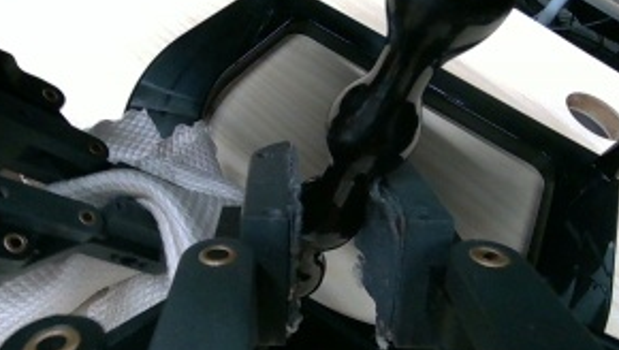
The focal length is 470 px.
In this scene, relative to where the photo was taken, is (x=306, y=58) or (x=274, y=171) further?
(x=306, y=58)

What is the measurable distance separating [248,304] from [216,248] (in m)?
0.01

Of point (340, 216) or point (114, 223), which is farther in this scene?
point (114, 223)

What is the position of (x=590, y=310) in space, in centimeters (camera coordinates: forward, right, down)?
(23.5, 13.6, 6.6)

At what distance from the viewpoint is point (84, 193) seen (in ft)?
0.44

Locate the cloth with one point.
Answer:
(156, 165)

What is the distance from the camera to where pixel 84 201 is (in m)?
0.14

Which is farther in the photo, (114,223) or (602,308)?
(602,308)

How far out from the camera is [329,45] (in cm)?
31.5

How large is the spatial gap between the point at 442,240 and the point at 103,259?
102 mm

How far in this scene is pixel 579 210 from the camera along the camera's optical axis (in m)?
0.27

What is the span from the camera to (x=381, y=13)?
1.197 ft

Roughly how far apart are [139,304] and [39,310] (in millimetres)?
34

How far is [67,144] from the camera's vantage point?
0.446 feet

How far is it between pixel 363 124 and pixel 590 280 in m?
0.21

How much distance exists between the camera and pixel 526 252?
0.836 feet

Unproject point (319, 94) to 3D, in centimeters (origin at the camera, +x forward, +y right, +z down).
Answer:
(28.6, 0.6, -5.0)

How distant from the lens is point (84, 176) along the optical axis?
141mm
